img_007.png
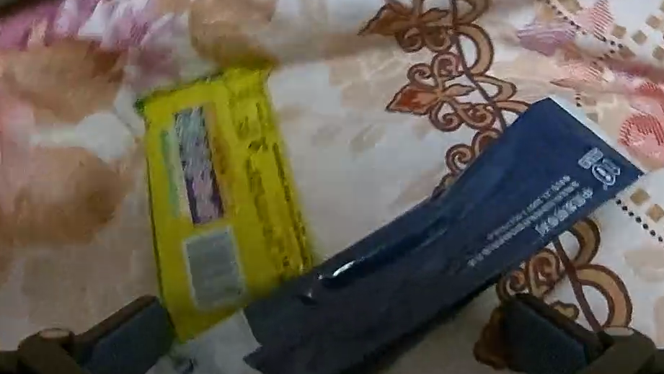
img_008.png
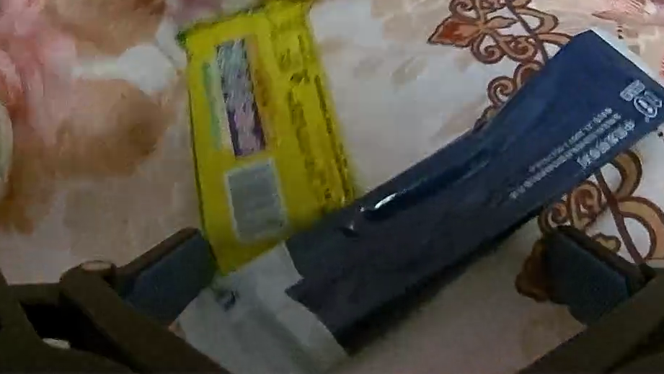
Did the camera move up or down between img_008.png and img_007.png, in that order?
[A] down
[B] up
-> [B] up
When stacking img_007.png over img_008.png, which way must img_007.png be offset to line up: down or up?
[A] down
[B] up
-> [B] up
